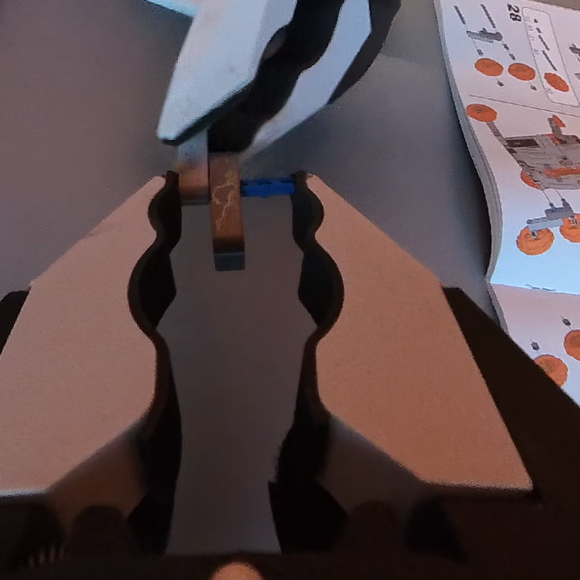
1. is the grey table at 56,139 closer than 0.47 meters to the camera
Answer yes or no.
yes
2. How far away does the small blue pin at 269,186 sit from the point where this was shot? No need to be exact. Reply in plain English.
I'd say 0.14 meters.
3. Which of the spot at pixel 234,577 and the spot at pixel 396,180 is the camera farther from? Reply in plain English.
The more distant is the spot at pixel 396,180.
4. The spot at pixel 513,135 closer than 0.1 meters to the lens? Answer yes or no.
no
5. Which of the spot at pixel 155,212 and the spot at pixel 410,361 is at the greater distance from the camera? Reply in plain English.
The farther one is the spot at pixel 155,212.
